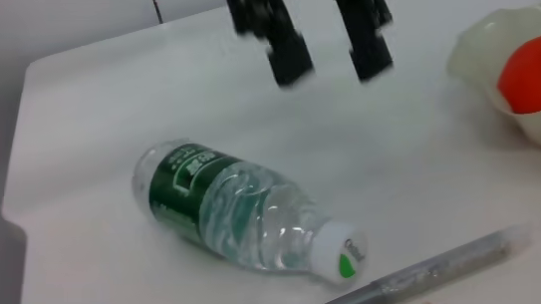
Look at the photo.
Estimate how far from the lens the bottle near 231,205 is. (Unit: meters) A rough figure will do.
0.36
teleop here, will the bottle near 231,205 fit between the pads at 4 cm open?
nope
